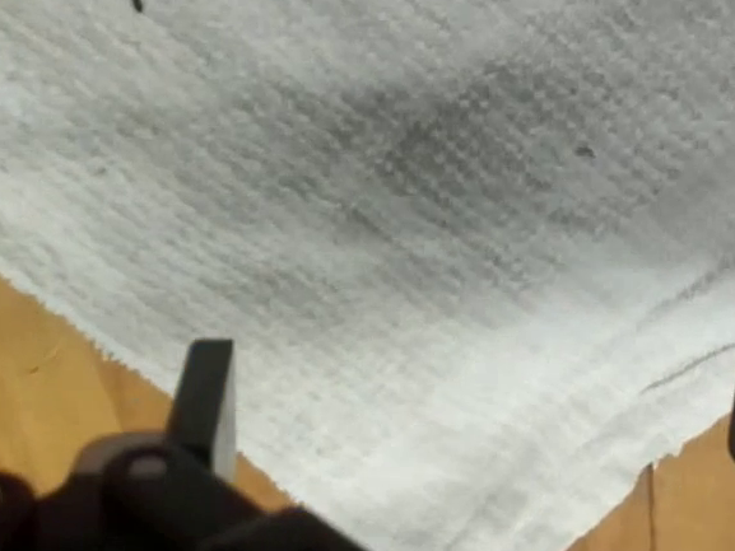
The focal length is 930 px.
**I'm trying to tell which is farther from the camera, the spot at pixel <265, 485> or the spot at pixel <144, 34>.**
The spot at pixel <265, 485>

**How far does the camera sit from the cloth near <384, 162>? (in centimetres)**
21.5 centimeters

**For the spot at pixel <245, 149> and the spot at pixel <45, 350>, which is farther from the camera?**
The spot at pixel <45, 350>

